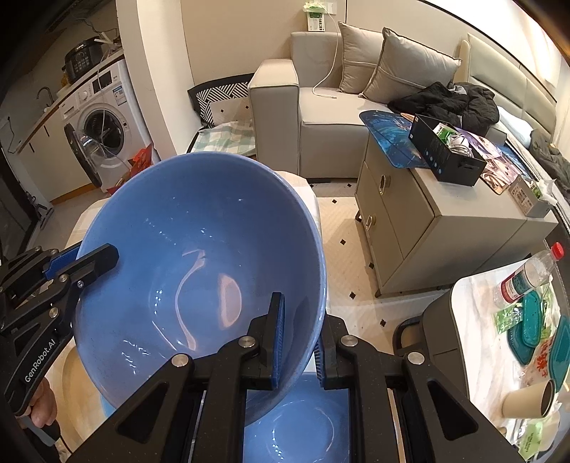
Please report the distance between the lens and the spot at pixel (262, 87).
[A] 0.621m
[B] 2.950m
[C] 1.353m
[A] 0.621m

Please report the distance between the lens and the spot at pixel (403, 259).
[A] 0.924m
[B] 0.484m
[B] 0.484m

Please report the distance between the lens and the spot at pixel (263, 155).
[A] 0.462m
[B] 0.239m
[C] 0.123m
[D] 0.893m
[D] 0.893m

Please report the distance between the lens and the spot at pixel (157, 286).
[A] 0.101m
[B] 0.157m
[B] 0.157m

